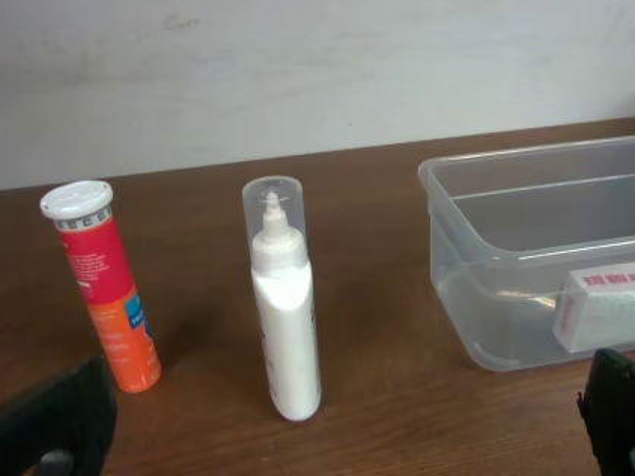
If the picture were mirrored vertically, on which side of the white bottle at (x=280, y=256) would the white cap at (x=75, y=199) show up, left or right?
a. left
b. right
a
Using pixel coordinates with the origin at the top-left corner, does the white cap at (x=75, y=199) have a smaller x value than the white bottle at (x=280, y=256)?
a. no
b. yes
b
